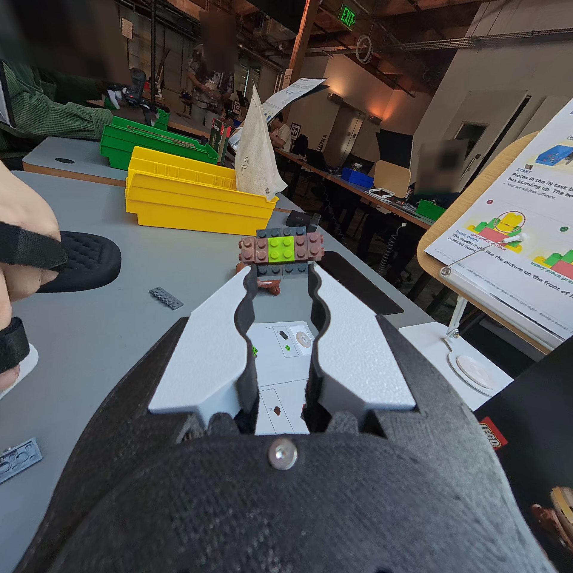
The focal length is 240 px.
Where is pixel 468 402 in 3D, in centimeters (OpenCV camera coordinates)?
(25.4, 16.2, 33.6)

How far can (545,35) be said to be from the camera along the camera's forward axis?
2.99m

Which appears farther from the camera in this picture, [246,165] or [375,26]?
[375,26]

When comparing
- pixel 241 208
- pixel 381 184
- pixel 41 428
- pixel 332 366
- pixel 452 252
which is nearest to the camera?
pixel 332 366

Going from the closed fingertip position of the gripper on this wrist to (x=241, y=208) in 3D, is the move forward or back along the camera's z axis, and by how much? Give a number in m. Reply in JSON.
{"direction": "forward", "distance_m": 0.371}

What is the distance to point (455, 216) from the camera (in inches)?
14.49

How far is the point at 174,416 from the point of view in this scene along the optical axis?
6.1 cm

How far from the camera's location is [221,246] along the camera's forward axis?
0.50 m

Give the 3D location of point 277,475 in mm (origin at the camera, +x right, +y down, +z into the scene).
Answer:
(-2, 37, 47)

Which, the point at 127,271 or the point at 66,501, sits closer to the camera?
the point at 66,501

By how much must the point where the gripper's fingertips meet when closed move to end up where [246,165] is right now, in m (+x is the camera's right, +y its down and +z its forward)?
(-0.095, -0.279, 0.426)

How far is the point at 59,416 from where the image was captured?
0.19 m

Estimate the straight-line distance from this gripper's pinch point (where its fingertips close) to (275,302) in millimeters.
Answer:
249

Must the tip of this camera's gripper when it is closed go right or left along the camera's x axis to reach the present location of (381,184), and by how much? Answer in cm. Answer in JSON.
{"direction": "right", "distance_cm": 83.4}

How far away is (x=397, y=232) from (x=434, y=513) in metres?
1.93

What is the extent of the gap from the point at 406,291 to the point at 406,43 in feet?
16.04

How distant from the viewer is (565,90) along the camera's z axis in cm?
302.3

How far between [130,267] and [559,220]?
22.17 inches

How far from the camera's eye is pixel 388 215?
76.31 inches

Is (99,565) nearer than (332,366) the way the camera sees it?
Yes

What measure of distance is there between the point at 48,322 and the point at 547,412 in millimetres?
477

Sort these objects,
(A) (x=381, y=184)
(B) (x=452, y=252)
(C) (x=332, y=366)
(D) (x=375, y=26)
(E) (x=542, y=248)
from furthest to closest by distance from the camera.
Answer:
(D) (x=375, y=26)
(A) (x=381, y=184)
(B) (x=452, y=252)
(E) (x=542, y=248)
(C) (x=332, y=366)

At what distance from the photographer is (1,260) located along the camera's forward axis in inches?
4.70

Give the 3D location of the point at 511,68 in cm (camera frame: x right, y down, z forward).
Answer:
(321.7, -311.9, 343.9)

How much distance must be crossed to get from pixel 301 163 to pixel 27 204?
2790 mm

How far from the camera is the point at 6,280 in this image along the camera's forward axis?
0.14 metres

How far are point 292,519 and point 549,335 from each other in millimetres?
347
